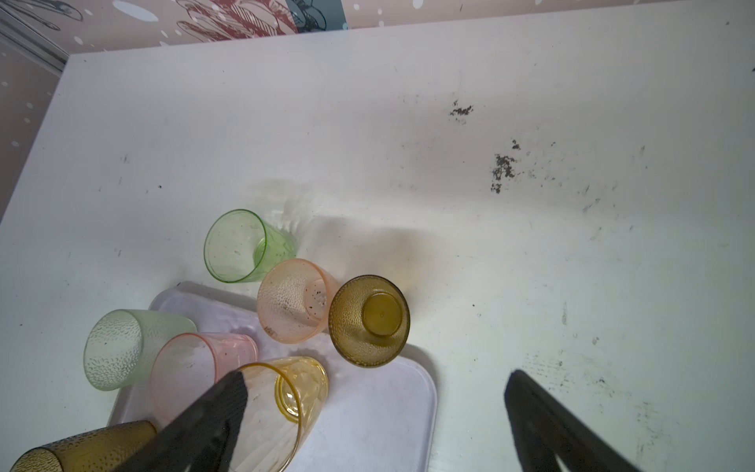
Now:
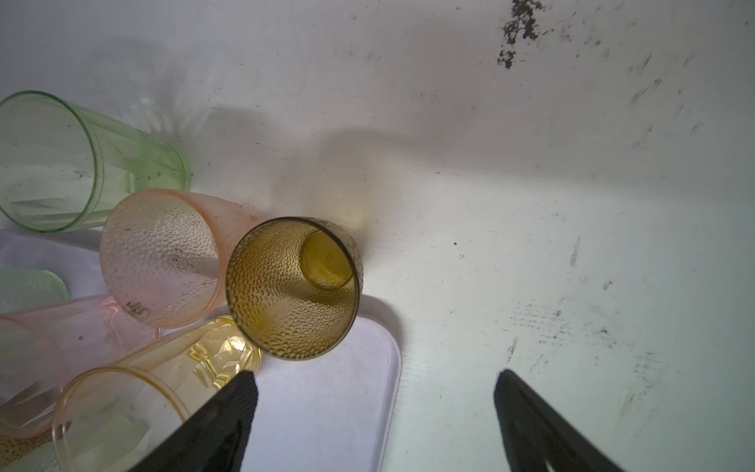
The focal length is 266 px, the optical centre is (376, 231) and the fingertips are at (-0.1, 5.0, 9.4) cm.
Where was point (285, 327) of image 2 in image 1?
[357, 352]
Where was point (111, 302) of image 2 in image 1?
[236, 337]
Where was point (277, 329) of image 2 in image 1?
[349, 351]
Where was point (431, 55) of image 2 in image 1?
[449, 186]
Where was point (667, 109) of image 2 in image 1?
[608, 216]
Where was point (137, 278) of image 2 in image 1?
[270, 313]
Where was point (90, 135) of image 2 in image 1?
[266, 231]
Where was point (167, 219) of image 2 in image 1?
[286, 280]
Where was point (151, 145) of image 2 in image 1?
[283, 236]
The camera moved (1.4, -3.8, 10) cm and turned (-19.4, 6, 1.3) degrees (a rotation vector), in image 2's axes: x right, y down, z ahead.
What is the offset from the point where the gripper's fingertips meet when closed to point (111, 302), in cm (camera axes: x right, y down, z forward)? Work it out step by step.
In image 1: (236, 337)
Lens distortion: small
Without the rotation = (236, 337) rotated by (19.4, -6, -1.3) degrees = (212, 248)
Parallax in x = 212 - 111 = 101 px
Pixels from centre = 212 - 376 = -164 px
Depth = (focal length × move right - pixels from centre × move ahead) / parallax = (266 × 1.4 - (-164) × 10) / 101 = (372.4 - (-1640)) / 101 = 2012.4 / 101 = 19.9 cm
Right of the camera ≈ -19.9 cm
Down from the camera ≈ 5.0 cm
From the fingertips = (right, down, depth) - fingertips = (-19.9, 5.0, 19.9) - (-0.1, 5.0, 9.4) = (-19.8, 0.0, 10.5) cm
Would the fingertips close on that exact spot? no
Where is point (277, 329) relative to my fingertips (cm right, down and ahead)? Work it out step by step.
In image 1: (349, 351)
Lens distortion: small
Without the rotation = (349, 351) rotated by (19.4, -6, -1.3) degrees = (325, 255)
Parallax in y = 255 - 329 = -74 px
Pixels from centre = 255 - 231 = 24 px
Depth = (focal length × move down - pixels from centre × move ahead) / parallax = (266 × (-3.8) - 24 × 10) / (-74) = (-1010.8 - 240) / (-74) = -1250.8 / (-74) = 16.9 cm
Right of the camera ≈ -6.3 cm
Down from the camera ≈ 5.8 cm
From the fingertips = (right, down, depth) - fingertips = (-6.3, 5.8, 16.9) - (-0.1, 5.0, 9.4) = (-6.2, 0.8, 7.5) cm
Would the fingertips close on that exact spot? no
